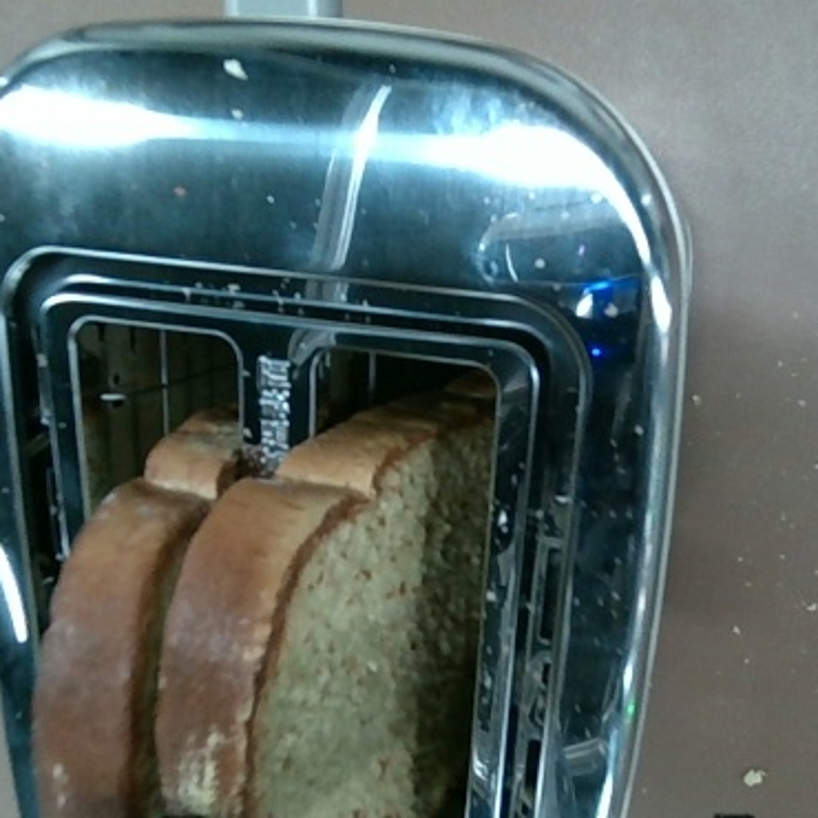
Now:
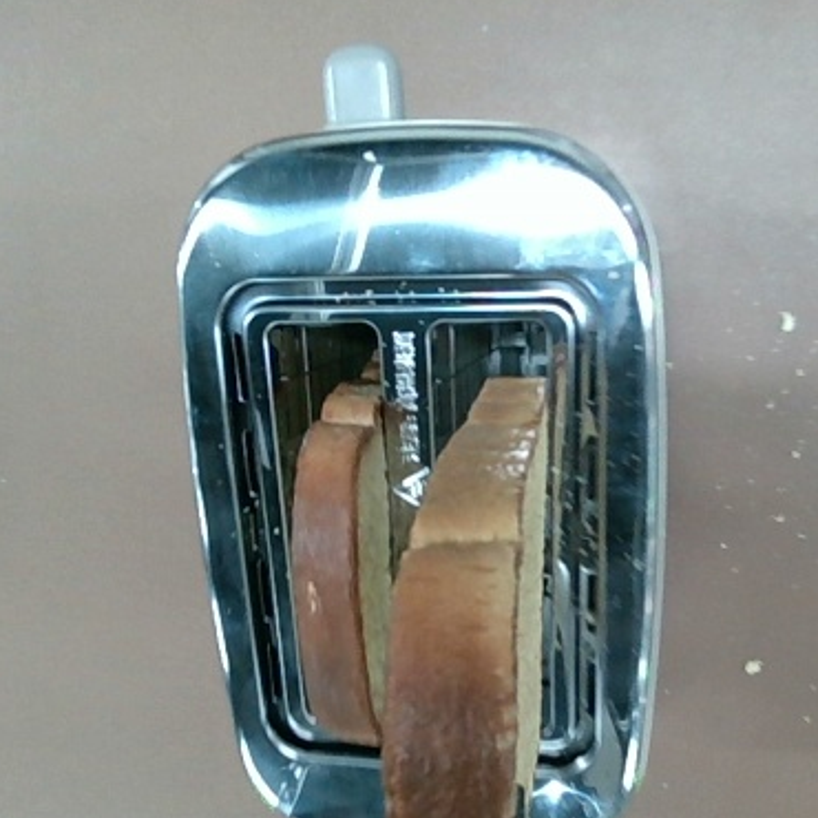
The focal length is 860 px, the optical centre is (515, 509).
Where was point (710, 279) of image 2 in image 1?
[764, 295]
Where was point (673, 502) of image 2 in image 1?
[679, 570]
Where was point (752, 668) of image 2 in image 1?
[752, 779]
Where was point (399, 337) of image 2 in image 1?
[269, 365]
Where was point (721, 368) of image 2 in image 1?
[763, 410]
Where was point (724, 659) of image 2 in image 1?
[719, 766]
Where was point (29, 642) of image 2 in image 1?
out of view
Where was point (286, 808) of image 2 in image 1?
out of view
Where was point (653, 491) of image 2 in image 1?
[639, 643]
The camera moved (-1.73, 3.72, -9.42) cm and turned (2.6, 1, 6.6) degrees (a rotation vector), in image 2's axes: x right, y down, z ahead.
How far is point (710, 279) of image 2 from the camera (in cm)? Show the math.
Same point in image 1: (764, 295)
Lens distortion: small
Without the rotation = (764, 295) rotated by (-2.6, -1, -6.6) degrees = (722, 311)
Shift in y = 311 - 279 = 32 px
Pixels from centre = 311 - 509 = -198 px
Depth = (focal length * move down - pixels from centre * move ahead) / shift = (860 * 3.72 - (-198) * (-9.42)) / 32 = (3199.2 - 1865.16) / 32 = 1334.04 / 32 = 41.7 cm
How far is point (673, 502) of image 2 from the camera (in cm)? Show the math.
Same point in image 1: (679, 570)
Lens distortion: small
Without the rotation = (679, 570) rotated by (-2.6, -1, -6.6) degrees = (672, 591)
Shift in y = 591 - 502 = 89 px
Pixels from centre = 591 - 509 = 82 px
Depth = (focal length * move down - pixels from centre * move ahead) / shift = (860 * 3.72 - 82 * (-9.42)) / 89 = (3199.2 - (-772.44)) / 89 = 3971.64 / 89 = 44.6 cm
